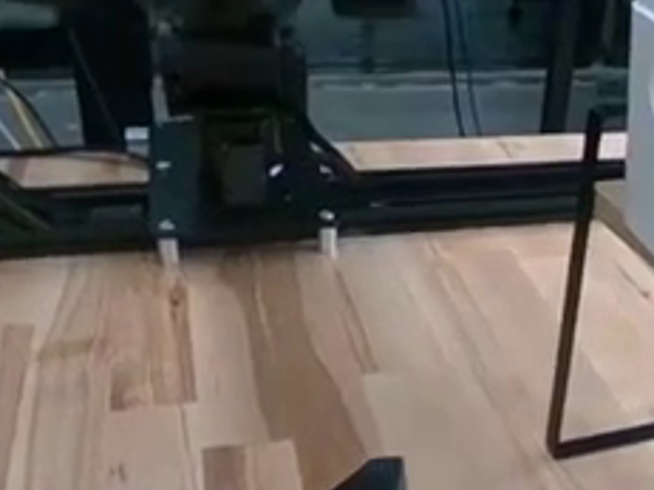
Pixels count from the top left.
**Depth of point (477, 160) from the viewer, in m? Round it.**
0.80

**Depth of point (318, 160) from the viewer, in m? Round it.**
0.69

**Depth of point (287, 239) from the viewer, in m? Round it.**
0.66

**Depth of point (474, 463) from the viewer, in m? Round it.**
0.45

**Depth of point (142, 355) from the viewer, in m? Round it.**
0.54

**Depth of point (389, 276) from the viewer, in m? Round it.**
0.62

